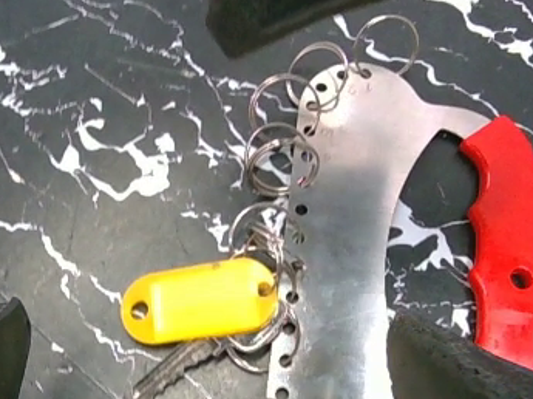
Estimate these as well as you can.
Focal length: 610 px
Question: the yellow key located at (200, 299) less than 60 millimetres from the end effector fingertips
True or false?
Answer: true

